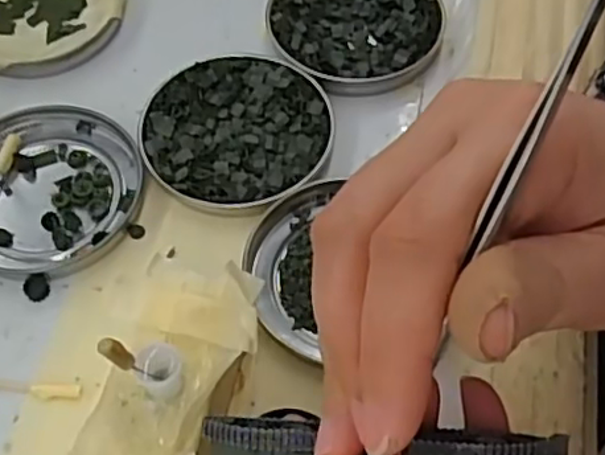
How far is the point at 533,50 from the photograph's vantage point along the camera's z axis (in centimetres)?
33.9

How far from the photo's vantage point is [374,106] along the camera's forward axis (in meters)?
0.34

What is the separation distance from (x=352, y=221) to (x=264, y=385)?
116 mm

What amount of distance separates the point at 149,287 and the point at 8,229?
8.6 centimetres

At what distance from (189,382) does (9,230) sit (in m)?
0.12

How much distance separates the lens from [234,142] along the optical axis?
0.32m

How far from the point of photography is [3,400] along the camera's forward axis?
266mm

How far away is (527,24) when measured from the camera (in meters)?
0.35

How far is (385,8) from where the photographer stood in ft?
1.17

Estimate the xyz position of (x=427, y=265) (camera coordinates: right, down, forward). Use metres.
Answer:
(0.024, 0.008, 0.149)

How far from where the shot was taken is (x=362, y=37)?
353mm

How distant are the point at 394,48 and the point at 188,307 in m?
0.16

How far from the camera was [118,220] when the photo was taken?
306 mm

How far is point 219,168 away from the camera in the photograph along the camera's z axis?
30.8cm

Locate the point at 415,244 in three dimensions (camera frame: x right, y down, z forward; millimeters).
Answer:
(22, 4, 149)

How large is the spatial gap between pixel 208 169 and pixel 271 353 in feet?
0.27

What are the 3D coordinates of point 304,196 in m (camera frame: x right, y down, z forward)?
(0.001, -0.011, 0.305)
